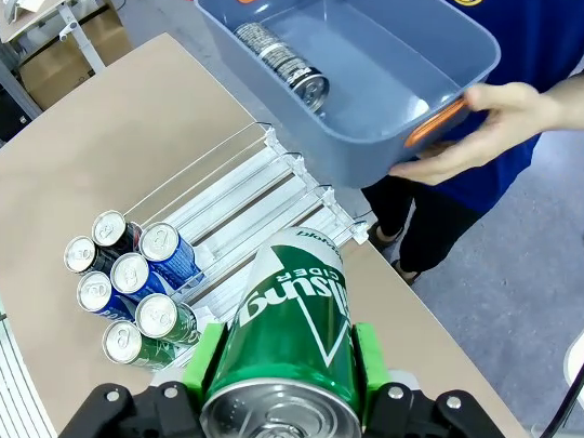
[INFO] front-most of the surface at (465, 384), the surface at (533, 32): the surface at (533, 32)
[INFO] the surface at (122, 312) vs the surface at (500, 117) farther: the surface at (122, 312)
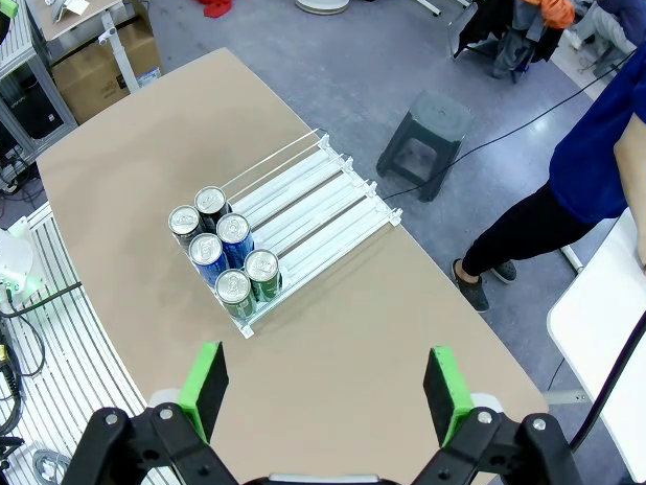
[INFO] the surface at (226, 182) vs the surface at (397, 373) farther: the surface at (226, 182)
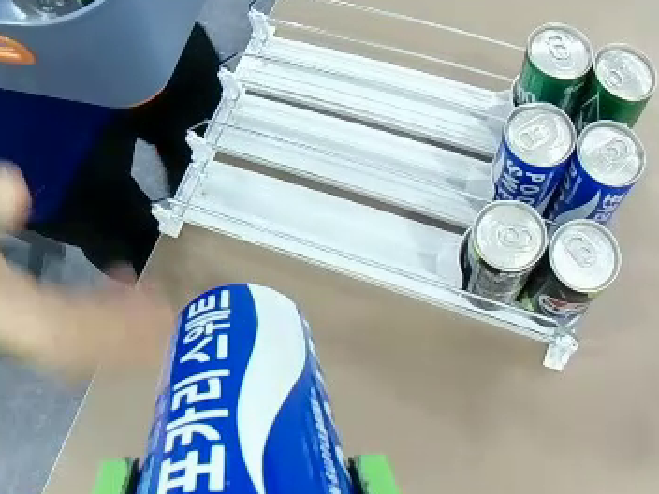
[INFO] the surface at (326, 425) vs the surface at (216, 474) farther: the surface at (326, 425)
